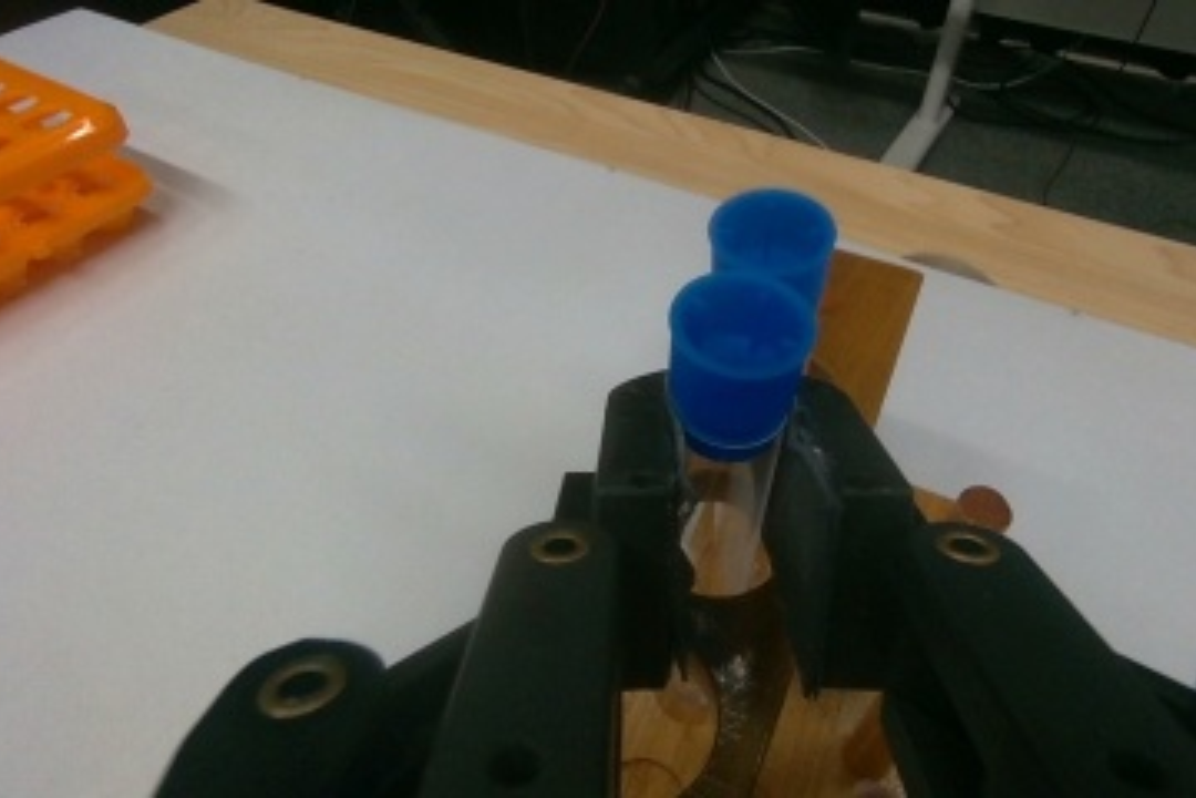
| the blue cap at (742,320) width estimate | 1.2 centimetres. |
| the blue cap at (742,320) major axis length | 1.9 centimetres. |
| estimated 3D distance, the orange rack at (41,187) to the blue cap at (742,320) | 32.6 centimetres. |
